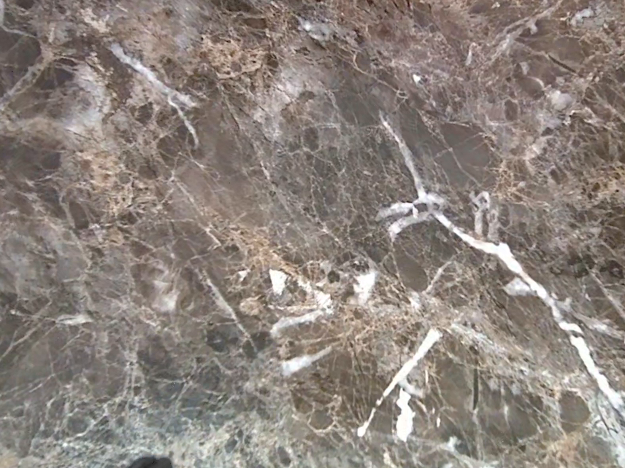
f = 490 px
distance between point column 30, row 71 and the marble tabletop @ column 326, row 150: 14 cm
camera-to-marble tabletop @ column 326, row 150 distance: 24 cm
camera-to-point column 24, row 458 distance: 23 cm
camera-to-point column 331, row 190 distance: 24 cm
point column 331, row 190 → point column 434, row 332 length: 8 cm
